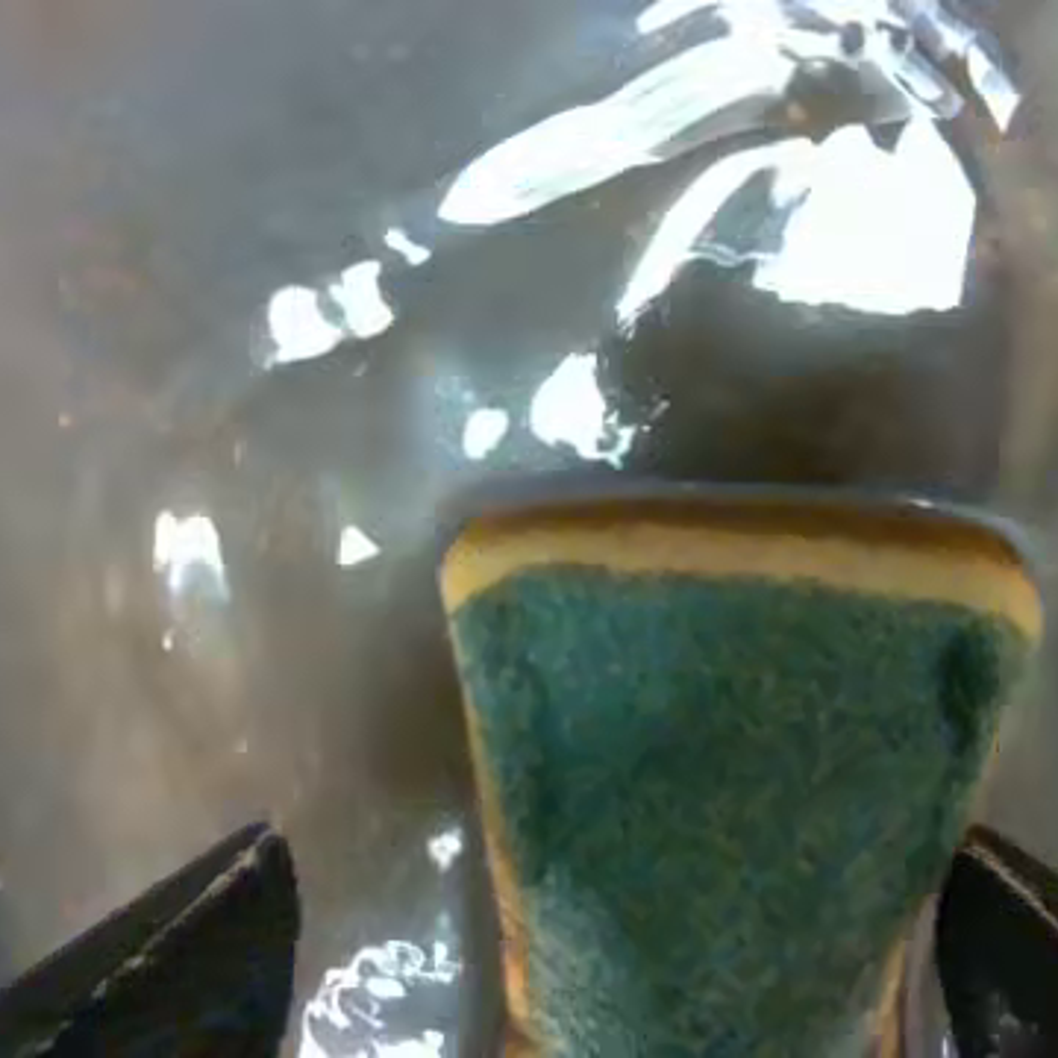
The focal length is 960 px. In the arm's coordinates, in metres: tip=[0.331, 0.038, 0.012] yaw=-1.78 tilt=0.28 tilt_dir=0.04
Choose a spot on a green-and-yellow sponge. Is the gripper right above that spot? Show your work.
Green-and-yellow sponge: pixel (742, 768)
Spot straight below the gripper: (612, 875)
Offset right in the picture ≈ 0.012 m
Offset up in the picture ≈ 0.014 m
Picture right, in the arm's axes = (cos(yaw), sin(yaw)) = (cos(-1.78), sin(-1.78)) = (-0.208, -0.978)
Picture up, in the arm's axes = (-sin(yaw), cos(yaw)) = (0.978, -0.208)
Move = offset right × picture right + offset up × picture up = 0.012 × (-0.208, -0.978) + 0.014 × (0.978, -0.208) = (0.011, -0.015) m
Target = tip + move = (0.331, 0.038) + (0.011, -0.015) = (0.342, 0.023) m
Length of the move = √(0.011² + (-0.015)²) = 0.019 m
Lined up (within 0.02 m)? 0.019 < 0.02, so yes
